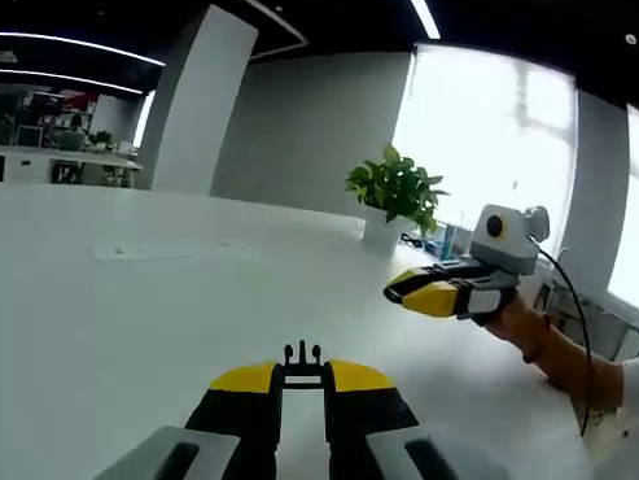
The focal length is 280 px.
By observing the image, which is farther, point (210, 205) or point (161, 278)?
point (210, 205)

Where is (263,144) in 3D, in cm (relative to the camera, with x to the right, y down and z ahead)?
(-66.0, -115.1, 312.5)

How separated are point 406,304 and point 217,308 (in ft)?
0.609

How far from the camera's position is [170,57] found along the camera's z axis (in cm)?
209.3

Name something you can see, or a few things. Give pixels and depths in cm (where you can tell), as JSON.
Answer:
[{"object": "white table", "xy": [36, 312]}, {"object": "potted plant", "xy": [393, 188], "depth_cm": 89.2}]

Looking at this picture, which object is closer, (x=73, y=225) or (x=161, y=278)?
(x=161, y=278)

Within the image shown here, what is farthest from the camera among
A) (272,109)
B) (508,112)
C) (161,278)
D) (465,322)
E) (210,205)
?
(272,109)

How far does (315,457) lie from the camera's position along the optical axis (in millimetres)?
122

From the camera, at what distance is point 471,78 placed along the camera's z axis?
6.299 feet

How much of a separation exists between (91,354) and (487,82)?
284.8 cm

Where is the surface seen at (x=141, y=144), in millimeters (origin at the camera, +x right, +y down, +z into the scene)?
(-1728, -941, 2166)

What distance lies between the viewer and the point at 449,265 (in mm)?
262

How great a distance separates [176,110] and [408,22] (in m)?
2.357

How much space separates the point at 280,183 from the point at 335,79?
1.322 metres

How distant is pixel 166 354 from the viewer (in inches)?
6.78

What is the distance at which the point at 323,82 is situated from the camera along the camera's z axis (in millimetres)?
2695

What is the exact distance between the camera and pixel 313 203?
2.769m

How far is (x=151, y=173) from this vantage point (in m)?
2.029
